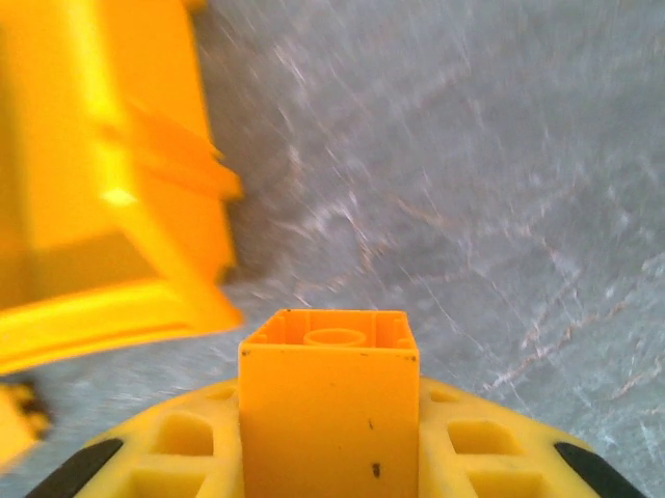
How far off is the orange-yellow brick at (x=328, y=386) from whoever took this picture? 62 mm
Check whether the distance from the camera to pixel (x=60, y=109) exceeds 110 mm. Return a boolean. true
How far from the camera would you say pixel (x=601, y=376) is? 146 mm
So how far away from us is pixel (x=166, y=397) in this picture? 178 mm
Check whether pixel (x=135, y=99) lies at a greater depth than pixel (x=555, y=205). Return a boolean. false
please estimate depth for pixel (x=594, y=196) 149 mm
